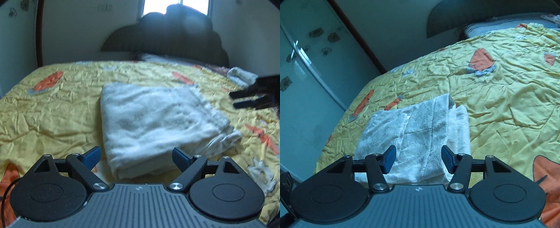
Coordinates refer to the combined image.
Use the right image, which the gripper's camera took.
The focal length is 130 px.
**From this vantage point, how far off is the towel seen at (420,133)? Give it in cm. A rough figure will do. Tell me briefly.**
From the viewpoint of this photo, the towel seen at (420,133) is 26 cm away.

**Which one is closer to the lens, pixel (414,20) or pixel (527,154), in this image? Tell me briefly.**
Checking pixel (414,20) against pixel (527,154), the one with less depth is pixel (527,154).

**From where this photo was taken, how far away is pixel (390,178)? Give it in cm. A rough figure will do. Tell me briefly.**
In this image, the depth of pixel (390,178) is roughly 21 cm.

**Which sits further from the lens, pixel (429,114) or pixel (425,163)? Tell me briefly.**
Seen from the camera, of pixel (425,163) and pixel (429,114) the further one is pixel (429,114).

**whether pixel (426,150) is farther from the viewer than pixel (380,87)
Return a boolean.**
False

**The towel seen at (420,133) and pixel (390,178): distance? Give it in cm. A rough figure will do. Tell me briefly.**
Between the towel seen at (420,133) and pixel (390,178), the distance is 11 cm.

